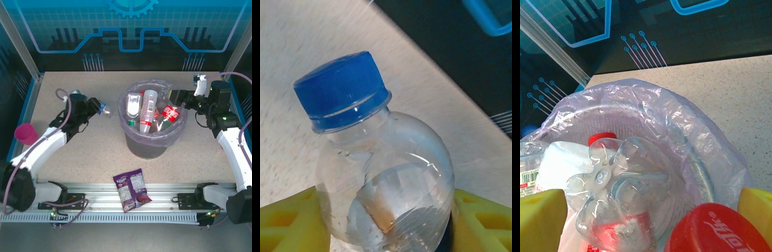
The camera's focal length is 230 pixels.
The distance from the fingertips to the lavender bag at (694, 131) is 2.0 in.
